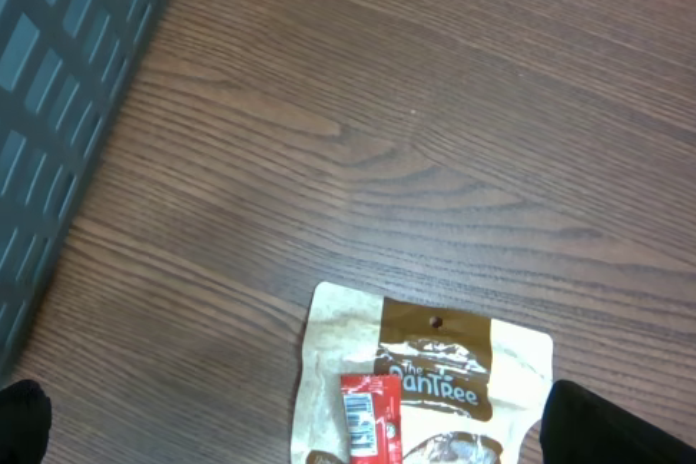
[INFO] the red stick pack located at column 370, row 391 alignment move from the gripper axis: right by 46 millimetres, then down by 117 millimetres
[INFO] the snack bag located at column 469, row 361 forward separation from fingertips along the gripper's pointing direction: 148 millimetres
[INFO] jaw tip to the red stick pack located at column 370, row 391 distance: 179 millimetres
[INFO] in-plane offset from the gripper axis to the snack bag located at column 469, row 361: right by 108 millimetres, then down by 113 millimetres
